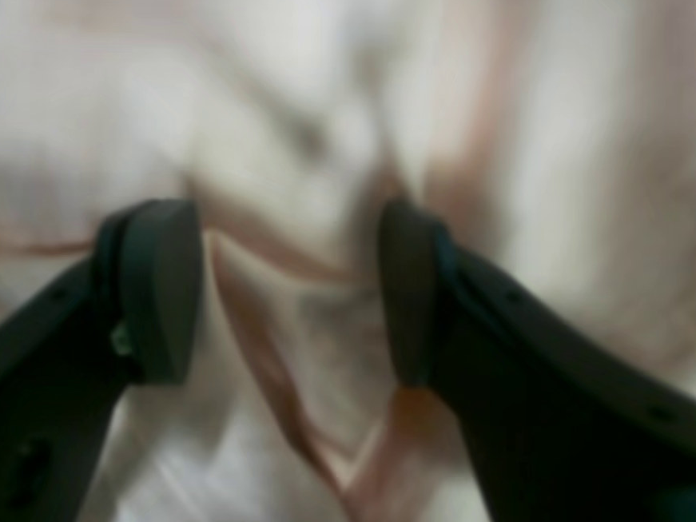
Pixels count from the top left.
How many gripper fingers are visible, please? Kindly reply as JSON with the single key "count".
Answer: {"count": 2}
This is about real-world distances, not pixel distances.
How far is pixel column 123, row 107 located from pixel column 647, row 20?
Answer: Roughly 124 mm in a straight line.
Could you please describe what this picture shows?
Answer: A blurry close-up from a gripper's camera shows its two dark fingers, one on each side, in front of crumpled, pale cream-coloured fabric.
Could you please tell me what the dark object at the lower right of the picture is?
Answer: A gripper finger
